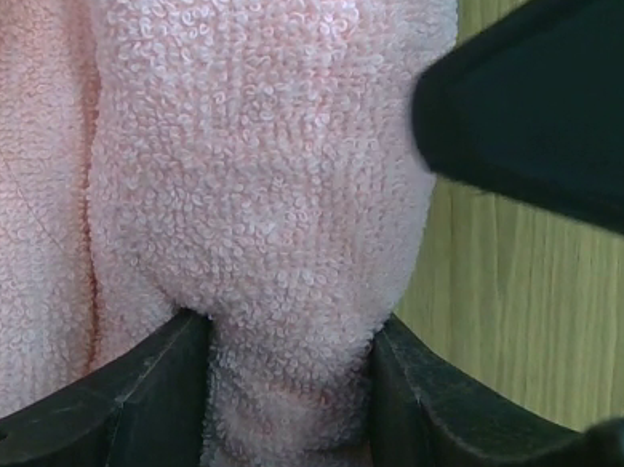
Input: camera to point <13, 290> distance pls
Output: Roughly 13.8 cm
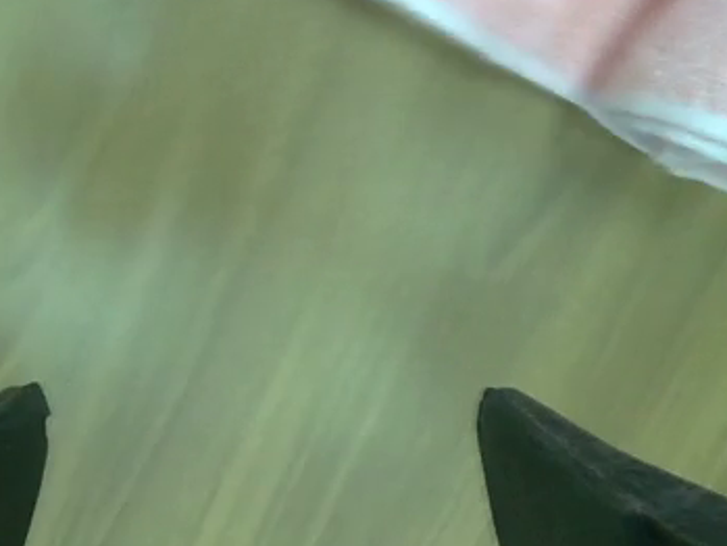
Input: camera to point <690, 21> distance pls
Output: Roughly 24.1 cm
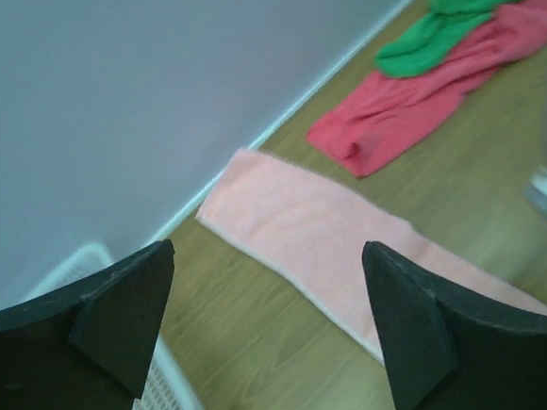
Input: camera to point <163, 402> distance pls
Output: Roughly 49.8 cm
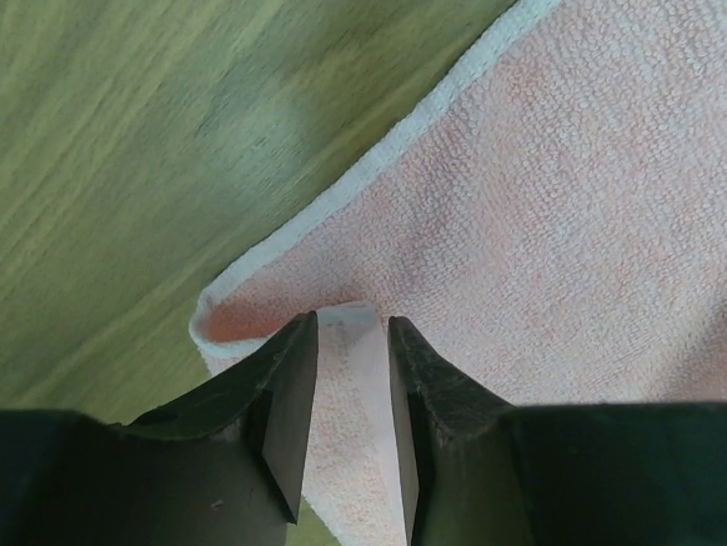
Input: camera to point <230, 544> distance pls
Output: Roughly 6.9 cm
